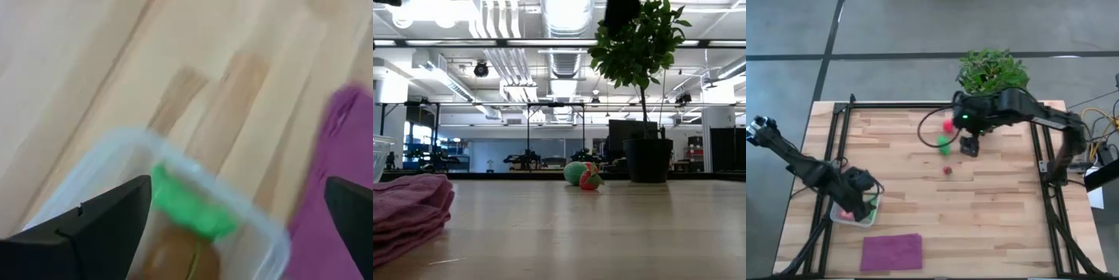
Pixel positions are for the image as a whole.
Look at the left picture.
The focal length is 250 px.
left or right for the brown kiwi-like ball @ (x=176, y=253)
left

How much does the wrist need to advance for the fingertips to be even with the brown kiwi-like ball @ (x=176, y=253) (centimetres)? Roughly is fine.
7

